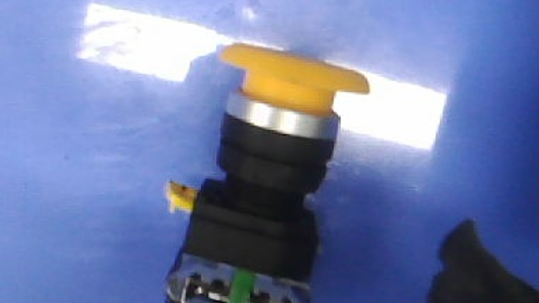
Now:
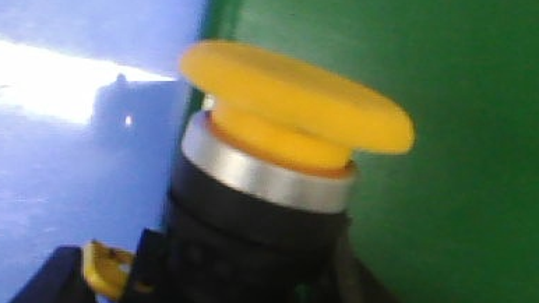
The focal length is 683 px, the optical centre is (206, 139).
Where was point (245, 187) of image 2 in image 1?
moved
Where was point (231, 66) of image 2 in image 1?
moved
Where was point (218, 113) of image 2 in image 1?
moved
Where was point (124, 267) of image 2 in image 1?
on the gripper
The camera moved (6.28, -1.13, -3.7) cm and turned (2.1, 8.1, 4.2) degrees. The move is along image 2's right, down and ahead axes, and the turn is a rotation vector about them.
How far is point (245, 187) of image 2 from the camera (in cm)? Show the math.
In image 1: it moved, so can't triangulate
Estimated depth: about 10.6 cm
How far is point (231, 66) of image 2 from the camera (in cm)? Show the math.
In image 1: it moved, so can't triangulate
Estimated depth: about 10.9 cm
